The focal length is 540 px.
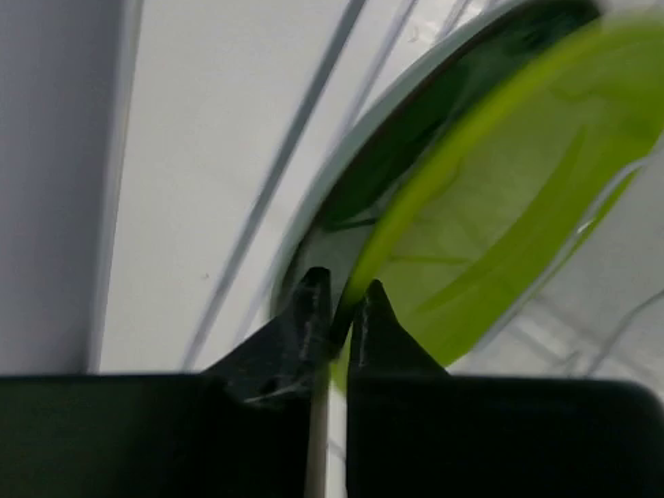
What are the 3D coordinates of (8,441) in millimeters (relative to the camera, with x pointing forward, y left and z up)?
(34, 19, -12)

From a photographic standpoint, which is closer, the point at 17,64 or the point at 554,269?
the point at 554,269

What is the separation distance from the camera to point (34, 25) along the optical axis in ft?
1.00

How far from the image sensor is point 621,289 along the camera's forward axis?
9.16 inches

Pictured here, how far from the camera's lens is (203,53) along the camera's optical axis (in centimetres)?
28.7

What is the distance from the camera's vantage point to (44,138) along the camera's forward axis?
341mm

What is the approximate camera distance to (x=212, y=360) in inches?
14.21

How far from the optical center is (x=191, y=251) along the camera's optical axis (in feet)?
1.11

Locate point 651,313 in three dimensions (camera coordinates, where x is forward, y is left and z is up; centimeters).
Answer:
(23.0, -14.3, -2.9)

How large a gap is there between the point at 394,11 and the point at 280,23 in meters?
0.06

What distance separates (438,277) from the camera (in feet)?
0.64

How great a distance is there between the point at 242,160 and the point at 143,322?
14.9 cm

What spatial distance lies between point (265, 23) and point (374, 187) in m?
0.17

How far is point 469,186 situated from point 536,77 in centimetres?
5.8

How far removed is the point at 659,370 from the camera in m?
0.24

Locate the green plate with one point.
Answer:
[533, 156]

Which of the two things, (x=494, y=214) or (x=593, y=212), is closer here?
(x=494, y=214)

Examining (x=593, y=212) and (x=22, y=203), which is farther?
(x=22, y=203)
